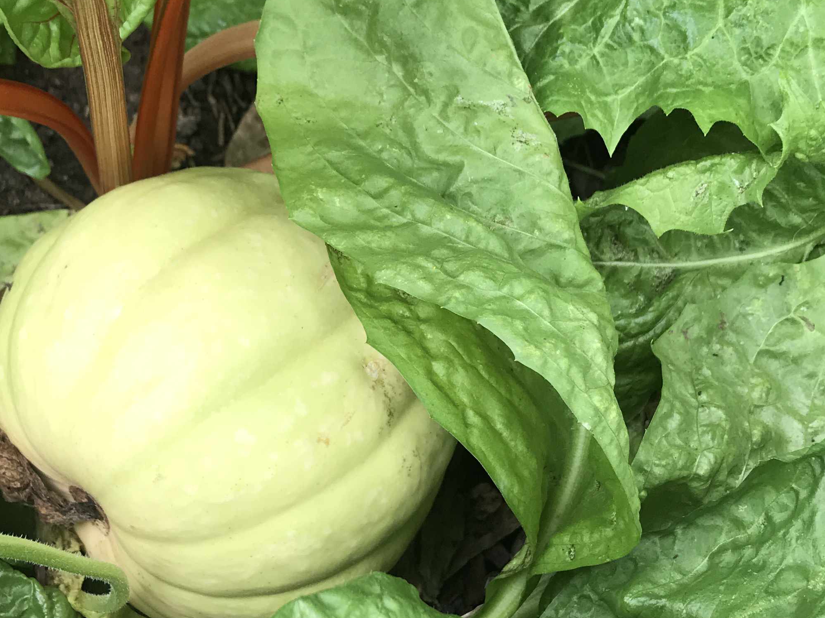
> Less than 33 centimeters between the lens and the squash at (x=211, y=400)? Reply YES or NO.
NO
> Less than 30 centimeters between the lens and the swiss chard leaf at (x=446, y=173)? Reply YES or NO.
NO
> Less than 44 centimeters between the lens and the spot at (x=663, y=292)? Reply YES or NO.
NO
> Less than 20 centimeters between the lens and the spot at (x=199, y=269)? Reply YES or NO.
NO
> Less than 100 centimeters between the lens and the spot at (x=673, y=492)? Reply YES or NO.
YES
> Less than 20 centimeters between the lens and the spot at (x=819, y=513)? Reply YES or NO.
NO
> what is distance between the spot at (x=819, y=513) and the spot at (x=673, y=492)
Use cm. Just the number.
4.8
